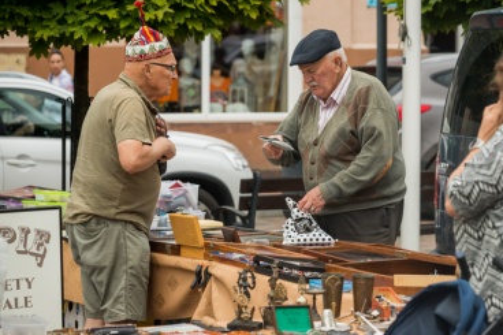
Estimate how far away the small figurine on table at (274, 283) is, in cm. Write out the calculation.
Opposite edges: (274, 260), (280, 305)
Real size ~ 18.3 cm
Size in the image = sqrt((280 - 274)**2 + (305 - 260)**2) = 45 px
Focal length ~ 2310 px
Distance = focal length * real size / size in the image = 2310 * 18.3 / 45 = 939.4 cm
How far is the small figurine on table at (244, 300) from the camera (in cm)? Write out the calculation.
Opposite edges: (245, 269), (244, 330)
Real size ~ 25.2 cm
Size in the image = sqrt((245 - 244)**2 + (330 - 269)**2) = 61 px
Distance = focal length * real size / size in the image = 2310 * 25.2 / 61 = 954.3 cm
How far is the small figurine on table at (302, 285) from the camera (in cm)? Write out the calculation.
Opposite edges: (301, 271), (301, 304)
Real size ~ 13.3 cm
Size in the image = 304 - 271 = 33 px
Distance = focal length * real size / size in the image = 2310 * 13.3 / 33 = 931.0 cm
